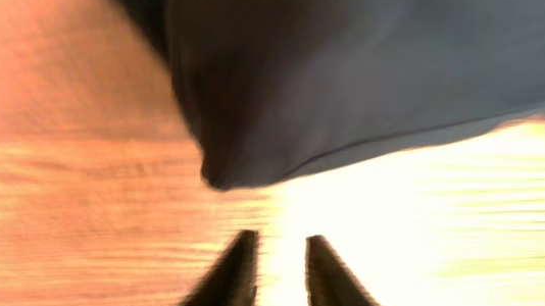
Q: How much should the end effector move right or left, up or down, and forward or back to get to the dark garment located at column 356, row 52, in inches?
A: 1.0 right; 1.8 up; 1.7 forward
